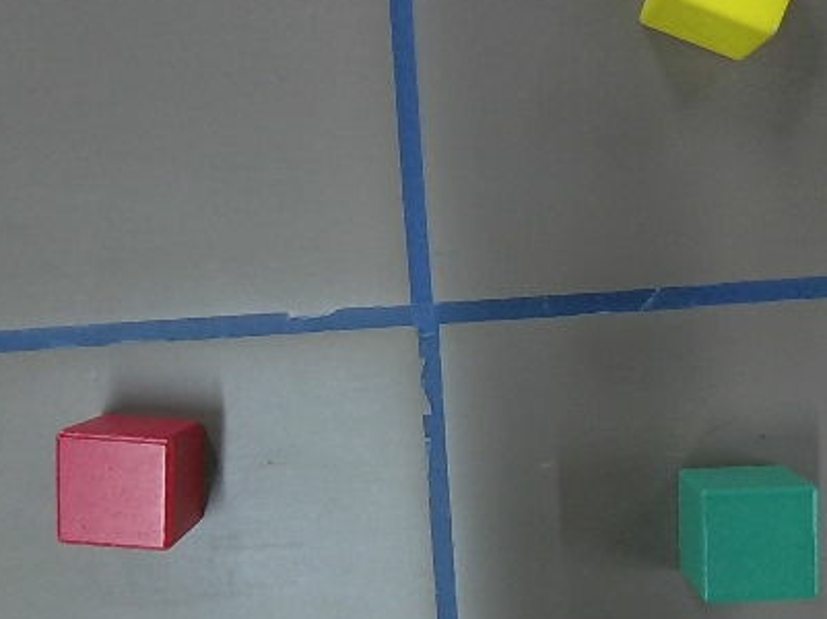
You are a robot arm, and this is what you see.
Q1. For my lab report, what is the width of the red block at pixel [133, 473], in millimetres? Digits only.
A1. 66

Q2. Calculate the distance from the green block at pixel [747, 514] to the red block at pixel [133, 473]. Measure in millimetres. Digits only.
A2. 259

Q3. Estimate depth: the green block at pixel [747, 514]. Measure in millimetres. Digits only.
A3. 403

